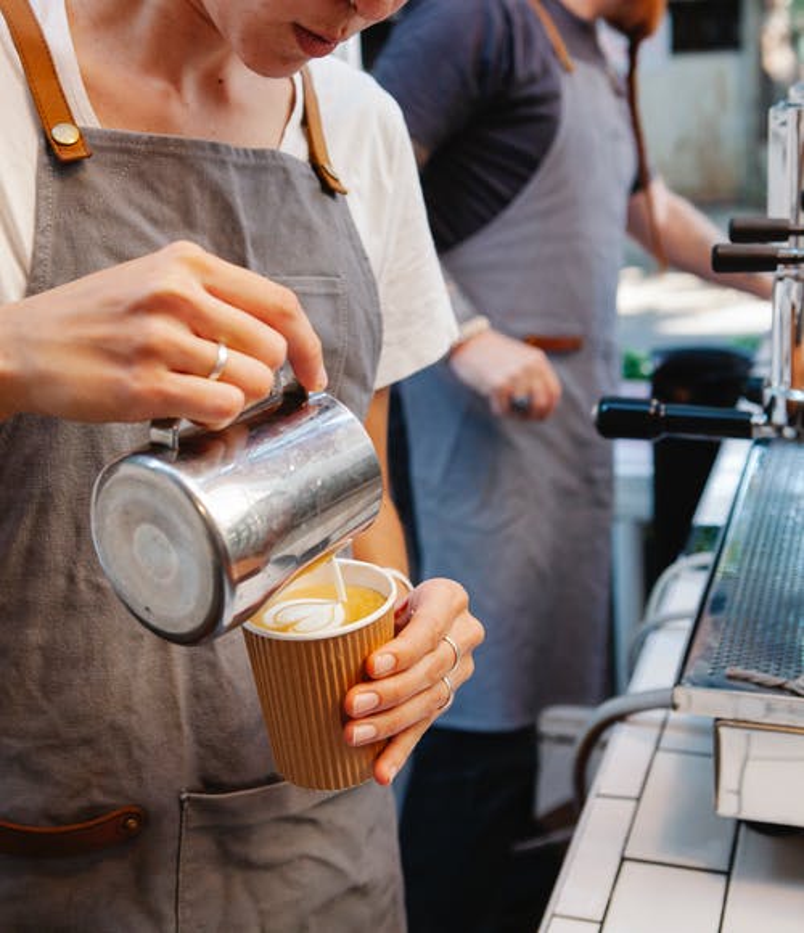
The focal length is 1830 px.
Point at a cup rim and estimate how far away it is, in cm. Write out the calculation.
Position in the image: (341, 628)
Opposite edges: (253, 634), (396, 584)
Apparent size = sqrt((396 - 253)**2 + (634 - 584)**2) = 151 px
True size ~ 8.0 cm
Distance = focal length * true size / apparent size = 1830 * 8.0 / 151 = 97.0 cm
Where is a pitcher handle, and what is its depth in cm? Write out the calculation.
Position in the image: (264, 406)
Opposite edges: (150, 439), (299, 385)
Apparent size = sqrt((299 - 150)**2 + (439 - 385)**2) = 158 px
True size ~ 8.0 cm
Distance = focal length * true size / apparent size = 1830 * 8.0 / 158 = 92.7 cm
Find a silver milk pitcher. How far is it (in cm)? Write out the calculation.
Position in the image: (232, 512)
Opposite edges: (110, 579), (367, 435)
Apparent size = sqrt((367 - 110)**2 + (579 - 435)**2) = 295 px
True size ~ 14.0 cm
Distance = focal length * true size / apparent size = 1830 * 14.0 / 295 = 86.8 cm
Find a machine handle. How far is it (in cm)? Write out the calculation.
Position in the image: (669, 420)
Opposite edges: (594, 415), (754, 425)
Apparent size = sqrt((754 - 594)**2 + (425 - 415)**2) = 160 px
True size ~ 11.1 cm
Distance = focal length * true size / apparent size = 1830 * 11.1 / 160 = 127.0 cm
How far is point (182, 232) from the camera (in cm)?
106.1
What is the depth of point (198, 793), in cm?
110.0
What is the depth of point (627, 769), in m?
1.23
